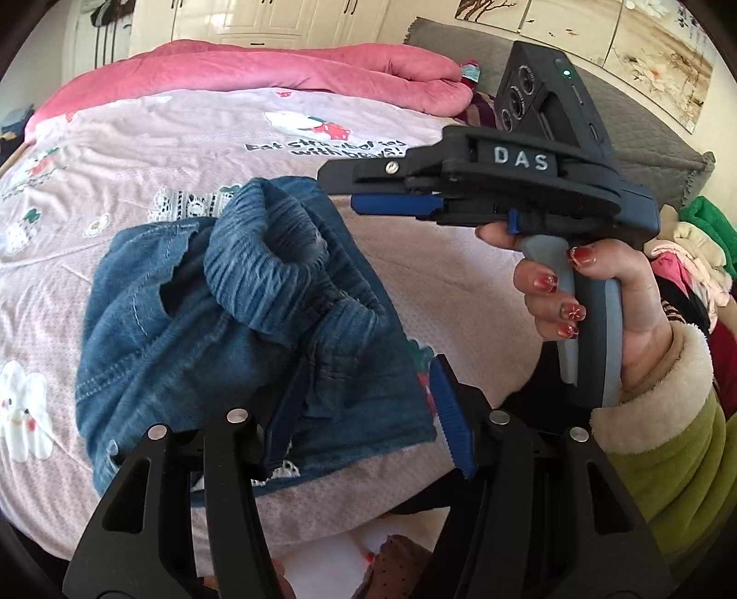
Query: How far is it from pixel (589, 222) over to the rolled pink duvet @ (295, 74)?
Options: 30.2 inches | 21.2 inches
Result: 30.2 inches
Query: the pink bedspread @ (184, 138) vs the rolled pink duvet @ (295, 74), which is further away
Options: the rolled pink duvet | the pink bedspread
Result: the rolled pink duvet
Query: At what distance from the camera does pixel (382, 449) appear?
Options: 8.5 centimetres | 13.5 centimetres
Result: 13.5 centimetres
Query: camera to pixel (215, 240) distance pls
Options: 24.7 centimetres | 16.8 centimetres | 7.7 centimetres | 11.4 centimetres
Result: 11.4 centimetres
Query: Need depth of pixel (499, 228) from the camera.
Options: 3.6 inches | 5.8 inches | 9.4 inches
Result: 5.8 inches
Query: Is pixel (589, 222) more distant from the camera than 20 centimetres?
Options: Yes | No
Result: No
